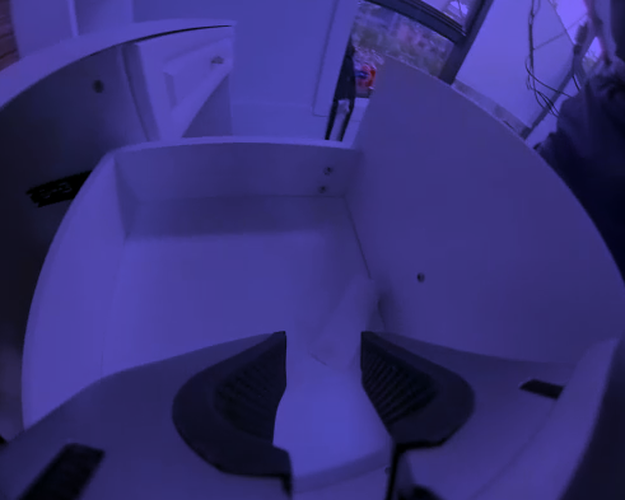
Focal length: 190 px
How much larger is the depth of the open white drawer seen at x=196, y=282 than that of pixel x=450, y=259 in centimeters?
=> 5.9 cm
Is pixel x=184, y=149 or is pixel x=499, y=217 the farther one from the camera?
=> Pixel x=184, y=149
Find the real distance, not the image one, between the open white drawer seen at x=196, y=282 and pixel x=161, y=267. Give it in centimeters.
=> 4.2 cm
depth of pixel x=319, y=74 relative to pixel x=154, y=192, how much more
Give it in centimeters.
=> 54.9 cm
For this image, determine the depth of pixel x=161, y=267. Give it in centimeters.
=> 17.0 cm
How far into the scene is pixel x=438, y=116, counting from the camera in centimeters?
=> 10.2 cm
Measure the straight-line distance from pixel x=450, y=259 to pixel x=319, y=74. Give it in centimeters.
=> 107.3 cm
